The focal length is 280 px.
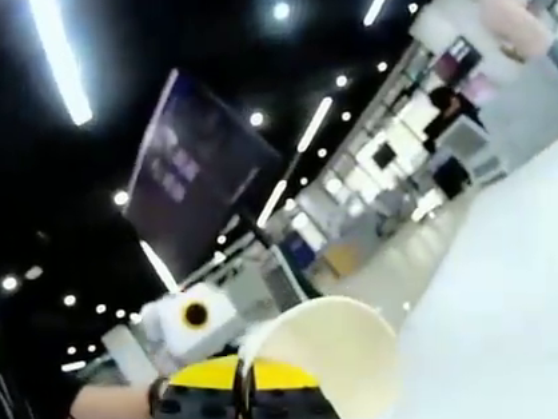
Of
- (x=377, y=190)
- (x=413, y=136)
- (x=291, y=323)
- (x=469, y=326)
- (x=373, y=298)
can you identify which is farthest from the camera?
(x=377, y=190)

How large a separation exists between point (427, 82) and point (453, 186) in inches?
86.19

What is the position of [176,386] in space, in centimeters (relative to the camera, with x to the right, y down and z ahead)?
(-3.2, 5.7, 7.4)

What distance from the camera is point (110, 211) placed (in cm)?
290.4

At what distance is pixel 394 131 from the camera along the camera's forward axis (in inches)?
204.98

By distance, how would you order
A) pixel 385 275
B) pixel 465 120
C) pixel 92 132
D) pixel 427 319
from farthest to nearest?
1. pixel 385 275
2. pixel 92 132
3. pixel 465 120
4. pixel 427 319

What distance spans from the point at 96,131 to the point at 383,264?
4399 mm

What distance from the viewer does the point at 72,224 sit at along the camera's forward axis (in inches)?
101.63

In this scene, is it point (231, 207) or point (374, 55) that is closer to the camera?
point (231, 207)

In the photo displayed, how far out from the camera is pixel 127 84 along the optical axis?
198.8 cm

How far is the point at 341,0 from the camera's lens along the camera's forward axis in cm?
276.6

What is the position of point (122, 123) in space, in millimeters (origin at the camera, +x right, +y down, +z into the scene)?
(-1402, -825, 2225)

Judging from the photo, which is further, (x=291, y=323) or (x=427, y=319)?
(x=427, y=319)

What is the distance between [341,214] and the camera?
563.3 cm

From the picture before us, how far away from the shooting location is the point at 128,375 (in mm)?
4148

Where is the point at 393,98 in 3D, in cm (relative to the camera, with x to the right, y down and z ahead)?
(236.1, -227.3, 513.1)

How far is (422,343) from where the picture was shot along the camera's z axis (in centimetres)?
52.6

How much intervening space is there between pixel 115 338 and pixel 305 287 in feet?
17.672

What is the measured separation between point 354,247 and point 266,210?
233.5cm

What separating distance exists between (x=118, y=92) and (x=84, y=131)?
0.449 metres

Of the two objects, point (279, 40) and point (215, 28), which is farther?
point (279, 40)

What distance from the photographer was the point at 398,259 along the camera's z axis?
4082mm

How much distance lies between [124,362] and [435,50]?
316.79 inches
